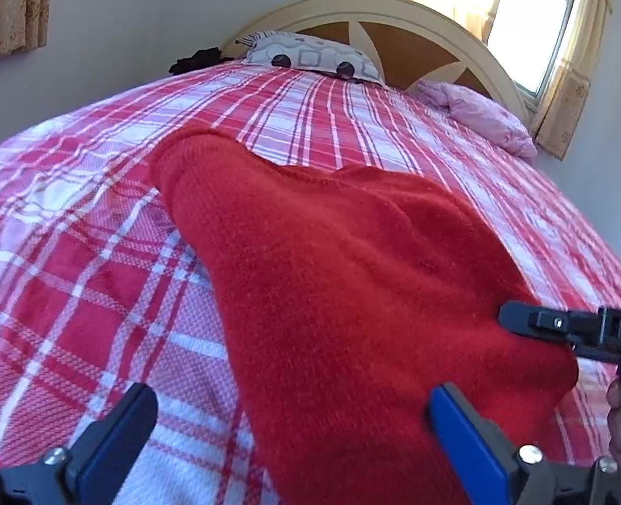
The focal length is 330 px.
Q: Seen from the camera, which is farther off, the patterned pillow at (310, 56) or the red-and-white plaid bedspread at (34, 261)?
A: The more distant is the patterned pillow.
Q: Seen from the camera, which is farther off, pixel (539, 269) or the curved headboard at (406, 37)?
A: The more distant is the curved headboard at (406, 37).
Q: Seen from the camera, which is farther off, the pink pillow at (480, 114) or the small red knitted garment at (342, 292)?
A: The more distant is the pink pillow.
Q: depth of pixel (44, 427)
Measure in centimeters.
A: It's about 8.9 cm away.
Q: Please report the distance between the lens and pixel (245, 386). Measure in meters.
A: I'd say 0.100 m.
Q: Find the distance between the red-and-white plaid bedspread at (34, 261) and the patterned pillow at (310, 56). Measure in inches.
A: About 51.4 in, straight-line.
